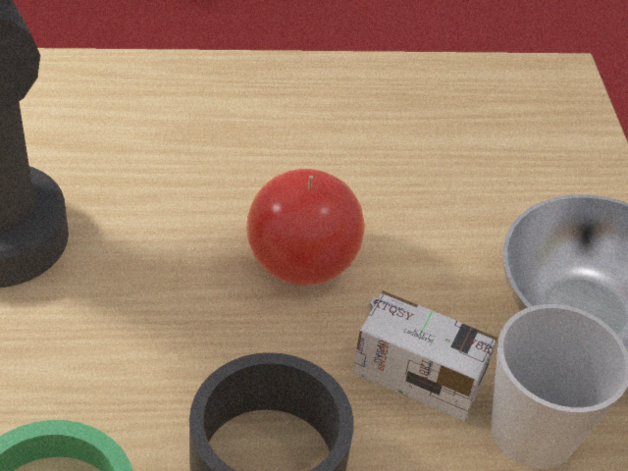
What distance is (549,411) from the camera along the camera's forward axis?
59.5cm

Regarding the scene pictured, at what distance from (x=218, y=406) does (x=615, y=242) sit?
0.31 meters

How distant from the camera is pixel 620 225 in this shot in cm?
75.4

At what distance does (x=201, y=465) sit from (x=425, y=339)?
157 mm

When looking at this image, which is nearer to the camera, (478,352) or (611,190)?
(478,352)

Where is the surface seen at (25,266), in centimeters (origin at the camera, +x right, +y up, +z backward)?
(-18.7, -2.0, -70.6)

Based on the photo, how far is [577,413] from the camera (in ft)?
1.94

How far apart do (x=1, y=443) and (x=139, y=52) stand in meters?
0.39

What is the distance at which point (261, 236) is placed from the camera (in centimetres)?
69.9

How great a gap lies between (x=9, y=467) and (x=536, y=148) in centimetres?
46.1

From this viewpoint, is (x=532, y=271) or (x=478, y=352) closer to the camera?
(x=478, y=352)

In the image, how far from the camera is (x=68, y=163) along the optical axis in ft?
2.62

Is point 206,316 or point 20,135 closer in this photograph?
point 20,135

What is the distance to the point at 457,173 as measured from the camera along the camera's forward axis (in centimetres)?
82.5

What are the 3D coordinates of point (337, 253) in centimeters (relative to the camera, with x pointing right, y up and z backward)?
(1.5, -1.2, -69.7)

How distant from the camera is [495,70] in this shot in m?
0.91

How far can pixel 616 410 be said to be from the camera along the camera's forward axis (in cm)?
68.8

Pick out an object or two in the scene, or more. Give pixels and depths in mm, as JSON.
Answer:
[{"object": "box", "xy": [423, 354], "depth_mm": 649}]
